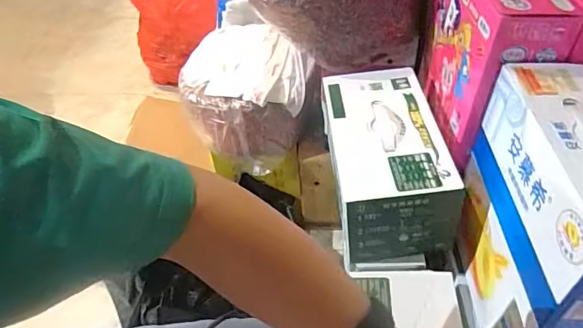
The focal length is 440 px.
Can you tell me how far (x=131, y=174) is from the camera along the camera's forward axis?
0.934 feet

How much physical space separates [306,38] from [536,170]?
1.476 ft

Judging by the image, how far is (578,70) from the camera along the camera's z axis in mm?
515

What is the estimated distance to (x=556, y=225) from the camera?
0.425 m

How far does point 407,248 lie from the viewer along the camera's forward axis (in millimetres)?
657

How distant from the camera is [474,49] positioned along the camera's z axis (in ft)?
1.888

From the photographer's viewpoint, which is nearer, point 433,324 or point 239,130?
point 433,324

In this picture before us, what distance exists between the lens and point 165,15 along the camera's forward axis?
1.500m

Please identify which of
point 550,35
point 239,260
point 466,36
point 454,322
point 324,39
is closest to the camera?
point 239,260

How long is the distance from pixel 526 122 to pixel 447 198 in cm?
14.7

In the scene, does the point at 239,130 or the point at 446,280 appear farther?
the point at 239,130

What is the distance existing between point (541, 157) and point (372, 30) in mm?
366

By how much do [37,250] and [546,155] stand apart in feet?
1.478

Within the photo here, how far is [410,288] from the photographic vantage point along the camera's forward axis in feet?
1.596

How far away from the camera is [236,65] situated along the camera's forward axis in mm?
1070

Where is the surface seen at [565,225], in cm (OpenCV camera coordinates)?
(26.0, 5.7, 41.0)

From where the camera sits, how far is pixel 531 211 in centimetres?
47.2

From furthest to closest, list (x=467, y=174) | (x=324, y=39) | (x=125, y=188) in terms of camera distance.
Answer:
(x=324, y=39)
(x=467, y=174)
(x=125, y=188)

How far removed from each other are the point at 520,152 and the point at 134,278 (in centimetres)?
82.3

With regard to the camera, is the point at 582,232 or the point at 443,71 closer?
the point at 582,232

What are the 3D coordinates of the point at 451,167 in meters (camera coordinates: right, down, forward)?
(0.219, 0.003, 0.593)

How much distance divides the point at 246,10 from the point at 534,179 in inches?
34.36

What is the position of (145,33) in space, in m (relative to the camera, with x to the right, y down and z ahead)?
(-0.522, -0.475, 1.583)
